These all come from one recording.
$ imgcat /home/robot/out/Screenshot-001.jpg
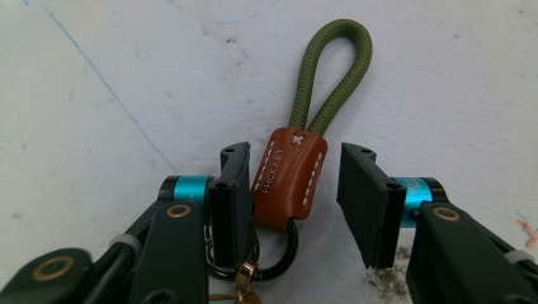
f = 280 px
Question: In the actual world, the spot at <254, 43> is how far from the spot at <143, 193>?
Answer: 3.5 in

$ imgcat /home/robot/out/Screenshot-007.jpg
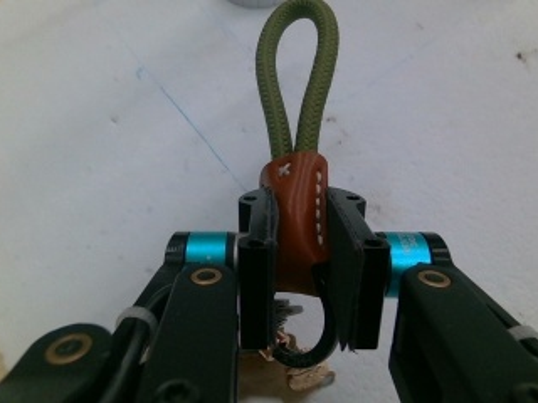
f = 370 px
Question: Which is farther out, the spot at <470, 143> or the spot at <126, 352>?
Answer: The spot at <470, 143>

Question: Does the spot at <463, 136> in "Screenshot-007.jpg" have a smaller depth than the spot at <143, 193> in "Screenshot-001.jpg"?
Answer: No

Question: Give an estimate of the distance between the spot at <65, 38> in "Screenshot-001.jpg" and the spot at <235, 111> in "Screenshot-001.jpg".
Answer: 3.9 in

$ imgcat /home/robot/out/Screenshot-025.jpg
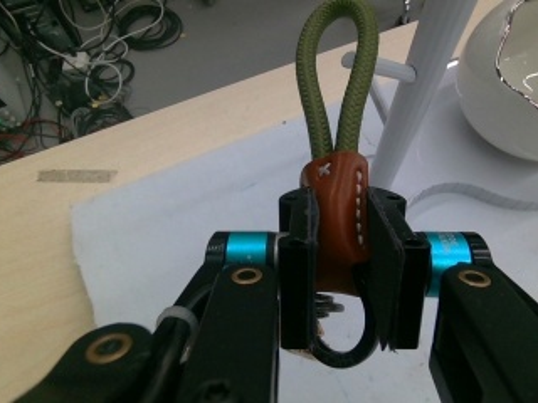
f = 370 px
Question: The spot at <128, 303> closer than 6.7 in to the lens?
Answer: No

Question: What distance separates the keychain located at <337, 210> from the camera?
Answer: 3.9 in

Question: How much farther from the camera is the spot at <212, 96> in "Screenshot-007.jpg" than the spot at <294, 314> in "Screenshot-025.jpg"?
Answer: 5.1 in

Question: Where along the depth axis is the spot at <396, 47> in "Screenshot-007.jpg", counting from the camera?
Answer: 8.3 in

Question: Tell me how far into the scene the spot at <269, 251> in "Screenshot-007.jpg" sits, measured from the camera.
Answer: 3.0 in

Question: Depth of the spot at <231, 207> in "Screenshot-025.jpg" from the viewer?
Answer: 11.8 in

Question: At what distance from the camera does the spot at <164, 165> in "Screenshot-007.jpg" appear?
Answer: 7.7 in

